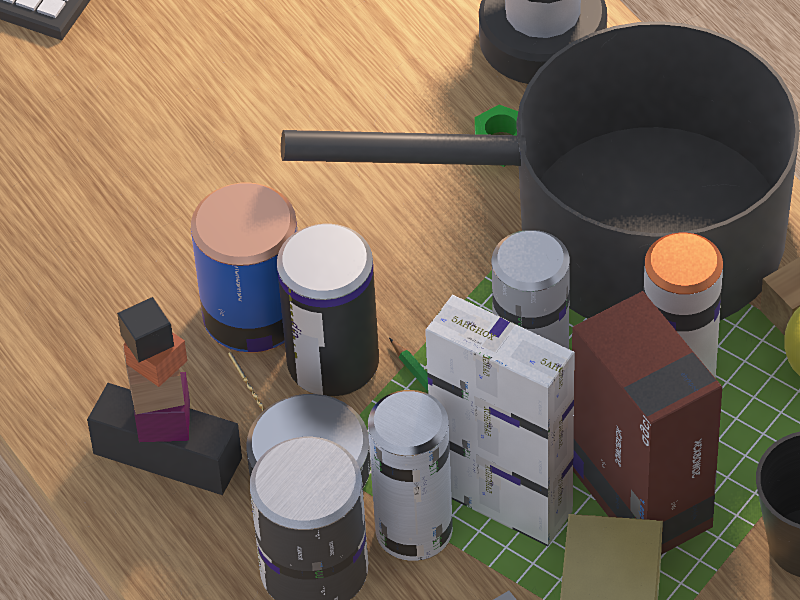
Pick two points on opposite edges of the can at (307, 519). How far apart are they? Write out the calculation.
True span ≈ 7.3 cm
Edges: (254, 523), (364, 515)
Apparent span = √((364 - 254)² + (523 - 515)²) = 110 px
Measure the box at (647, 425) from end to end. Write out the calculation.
True span ≈ 15.1 cm
Edges: (646, 295), (648, 519)
Apparent span = √((648 - 646)² + (519 - 295)²) = 224 px
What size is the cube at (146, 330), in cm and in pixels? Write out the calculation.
True span ≈ 3.5 cm
Edges: (134, 305), (157, 353)
Apparent span = √((157 - 134)² + (353 - 305)²) = 53 px
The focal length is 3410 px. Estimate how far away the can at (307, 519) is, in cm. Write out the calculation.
Distance from the camera = focal length × true span / apparent span = 3410 × 7.3 / 110 = 226.3 cm
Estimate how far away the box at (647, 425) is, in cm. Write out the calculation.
Distance from the camera = focal length × true span / apparent span = 3410 × 15.1 / 224 = 229.9 cm
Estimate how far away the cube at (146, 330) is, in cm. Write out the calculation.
Distance from the camera = focal length × true span / apparent span = 3410 × 3.5 / 53 = 225.2 cm
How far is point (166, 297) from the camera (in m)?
2.48
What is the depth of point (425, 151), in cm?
239.5
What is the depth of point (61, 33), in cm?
262.9
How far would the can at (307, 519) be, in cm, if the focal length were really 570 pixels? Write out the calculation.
Distance from the camera = focal length × true span / apparent span = 570 × 7.3 / 110 = 37.8 cm
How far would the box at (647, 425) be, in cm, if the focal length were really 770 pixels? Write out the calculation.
Distance from the camera = focal length × true span / apparent span = 770 × 15.1 / 224 = 51.9 cm
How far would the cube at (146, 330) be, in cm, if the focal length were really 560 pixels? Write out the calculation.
Distance from the camera = focal length × true span / apparent span = 560 × 3.5 / 53 = 37.0 cm
